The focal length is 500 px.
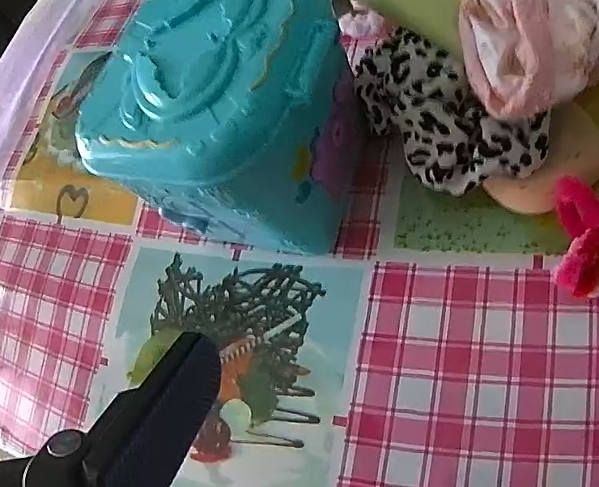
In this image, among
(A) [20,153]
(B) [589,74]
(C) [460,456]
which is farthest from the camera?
(A) [20,153]

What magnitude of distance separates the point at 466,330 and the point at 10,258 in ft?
0.846

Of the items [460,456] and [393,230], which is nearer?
[460,456]

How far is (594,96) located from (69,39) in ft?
1.144

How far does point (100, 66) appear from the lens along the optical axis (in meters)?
0.296

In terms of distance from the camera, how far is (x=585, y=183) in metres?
0.152

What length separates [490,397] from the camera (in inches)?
5.91

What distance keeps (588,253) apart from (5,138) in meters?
0.361

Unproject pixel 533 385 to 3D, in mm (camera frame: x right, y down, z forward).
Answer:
(74, 49, 146)

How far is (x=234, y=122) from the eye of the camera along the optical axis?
124mm

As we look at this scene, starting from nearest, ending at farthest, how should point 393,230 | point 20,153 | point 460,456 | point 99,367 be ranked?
point 460,456 → point 393,230 → point 99,367 → point 20,153

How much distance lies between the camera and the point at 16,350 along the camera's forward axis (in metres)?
0.240

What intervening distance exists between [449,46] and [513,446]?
134 millimetres

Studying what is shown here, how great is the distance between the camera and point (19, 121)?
311 millimetres

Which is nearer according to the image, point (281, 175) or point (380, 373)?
point (281, 175)

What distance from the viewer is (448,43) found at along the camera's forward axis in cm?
15.0

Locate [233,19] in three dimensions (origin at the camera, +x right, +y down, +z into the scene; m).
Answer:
(-0.022, -0.064, 0.135)

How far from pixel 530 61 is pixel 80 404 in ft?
0.752

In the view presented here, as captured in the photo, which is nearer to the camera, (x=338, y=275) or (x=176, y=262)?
(x=338, y=275)

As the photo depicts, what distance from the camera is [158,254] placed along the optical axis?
22.7 cm

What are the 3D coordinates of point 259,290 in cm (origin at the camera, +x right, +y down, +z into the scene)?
(-1.7, 1.9, 20.1)

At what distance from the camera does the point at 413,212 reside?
0.619 feet

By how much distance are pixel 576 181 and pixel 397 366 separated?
0.288 ft
